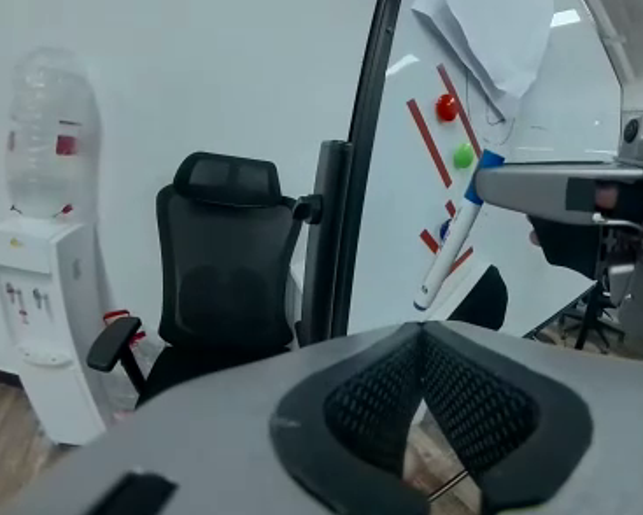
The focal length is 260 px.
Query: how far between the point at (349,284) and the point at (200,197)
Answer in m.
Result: 0.817 m
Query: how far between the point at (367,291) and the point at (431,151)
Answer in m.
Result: 0.157 m
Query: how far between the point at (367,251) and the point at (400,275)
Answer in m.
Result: 0.053 m
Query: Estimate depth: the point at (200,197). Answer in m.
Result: 0.905 m
